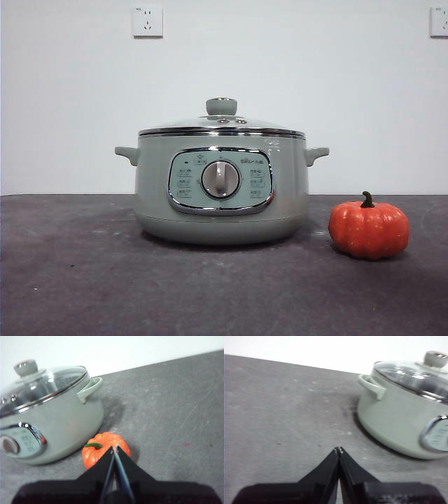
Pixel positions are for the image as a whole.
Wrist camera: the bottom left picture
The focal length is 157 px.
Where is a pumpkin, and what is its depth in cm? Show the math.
Location: (101, 451)
Endpoints: (82, 454), (125, 442)
Size in pixels = sqrt((125 - 82)^2 + (454 - 442)^2) = 45 px
Actual size: about 7.6 cm
Distance from the camera = focal length * actual size / size in pixels = 157 * 7.6 / 45 = 26.5 cm
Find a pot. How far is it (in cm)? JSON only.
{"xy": [52, 427], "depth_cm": 28.6}
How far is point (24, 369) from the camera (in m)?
0.320
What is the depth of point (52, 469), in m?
0.328
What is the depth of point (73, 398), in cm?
29.8
